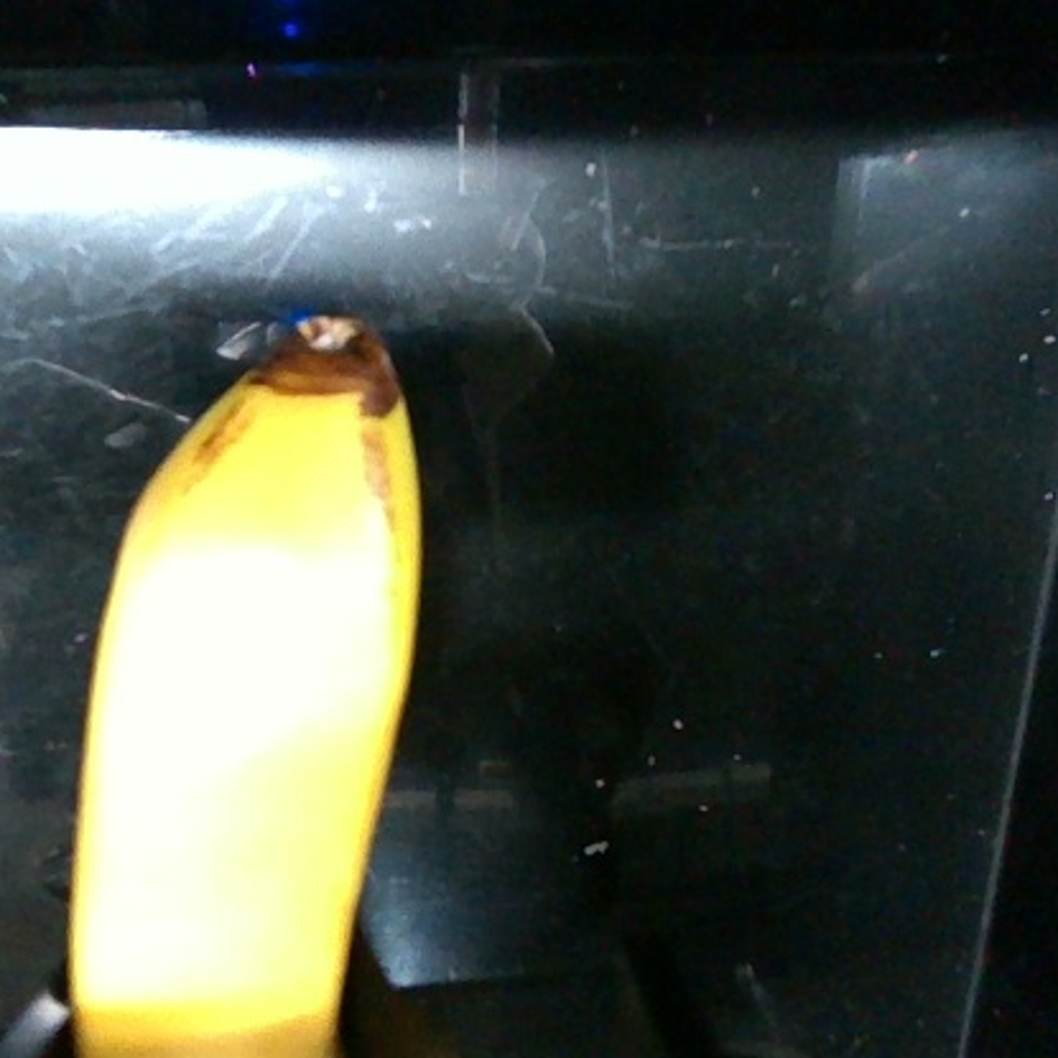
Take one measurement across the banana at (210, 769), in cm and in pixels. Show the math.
Physical span ≈ 3.4 cm
Edges: (82, 771), (388, 767)
Span in pixels = √((388 − 82)² + (771 − 767)²) = 306 px
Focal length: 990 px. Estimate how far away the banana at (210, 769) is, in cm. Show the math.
Depth = focal length × physical span ÷ span in pixels = 990 × 3.4 ÷ 306 = 11.0 cm
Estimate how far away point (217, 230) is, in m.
0.12
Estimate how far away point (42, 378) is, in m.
0.13
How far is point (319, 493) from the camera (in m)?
0.10
